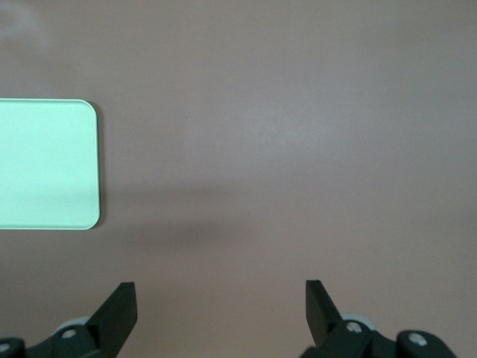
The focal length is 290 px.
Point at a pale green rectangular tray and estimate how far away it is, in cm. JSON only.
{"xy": [48, 136], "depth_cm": 58.4}
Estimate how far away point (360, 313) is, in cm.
62.0
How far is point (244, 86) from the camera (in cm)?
58.0
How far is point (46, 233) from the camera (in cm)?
60.3
